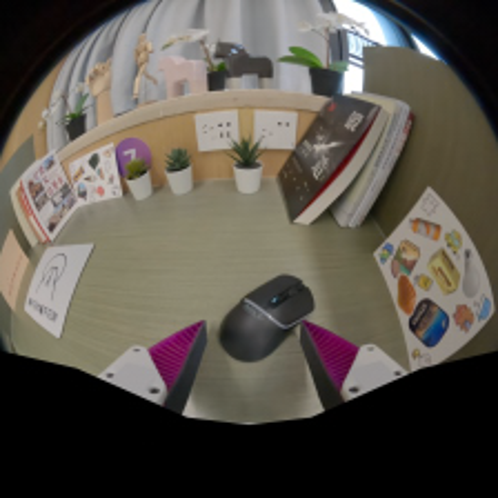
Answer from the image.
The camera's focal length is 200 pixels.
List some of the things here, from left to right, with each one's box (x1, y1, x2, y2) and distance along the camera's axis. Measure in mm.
purple round sticker: [116, 138, 151, 178]; 346 mm
potted succulent plant: [124, 158, 153, 200]; 356 mm
potted succulent plant: [165, 149, 193, 196]; 350 mm
white power outlet: [196, 111, 240, 151]; 334 mm
black computer mouse: [220, 276, 313, 362]; 172 mm
potted succulent plant: [227, 136, 262, 193]; 363 mm
white power outlet: [253, 111, 298, 149]; 338 mm
black hardcover book: [278, 96, 380, 220]; 232 mm

